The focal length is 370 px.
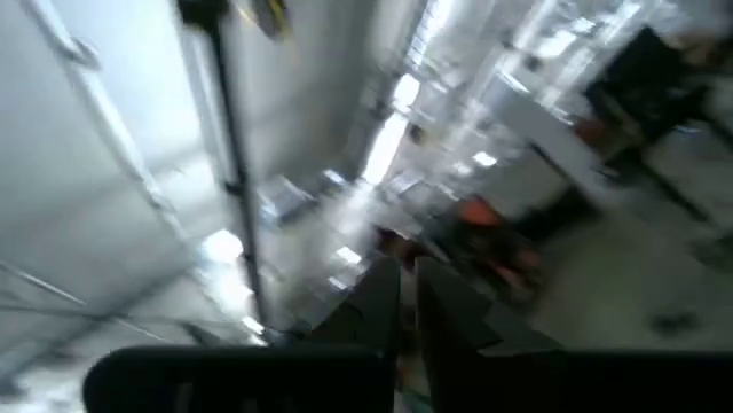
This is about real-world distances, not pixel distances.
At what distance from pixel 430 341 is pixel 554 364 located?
5.2 centimetres

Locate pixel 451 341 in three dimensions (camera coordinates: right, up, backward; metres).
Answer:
(0.016, -0.026, -0.073)

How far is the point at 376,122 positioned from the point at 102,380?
136.19 inches

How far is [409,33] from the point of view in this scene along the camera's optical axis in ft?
9.249

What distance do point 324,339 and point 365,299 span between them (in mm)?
17

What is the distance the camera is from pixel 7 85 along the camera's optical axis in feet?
5.144

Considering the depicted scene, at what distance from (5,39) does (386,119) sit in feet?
8.128

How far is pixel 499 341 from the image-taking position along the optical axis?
2.40 inches

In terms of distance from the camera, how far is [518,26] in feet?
9.665

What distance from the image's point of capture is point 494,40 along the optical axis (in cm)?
301.6

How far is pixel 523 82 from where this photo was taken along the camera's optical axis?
321.7cm

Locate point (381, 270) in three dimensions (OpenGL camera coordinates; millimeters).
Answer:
(2, -15, -94)

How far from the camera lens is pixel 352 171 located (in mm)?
3767

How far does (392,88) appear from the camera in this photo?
314.0 cm

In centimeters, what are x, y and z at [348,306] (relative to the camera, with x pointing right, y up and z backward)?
(-0.5, -1.9, -7.3)

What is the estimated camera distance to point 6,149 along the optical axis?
1.744 m

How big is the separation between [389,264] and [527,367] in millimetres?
52
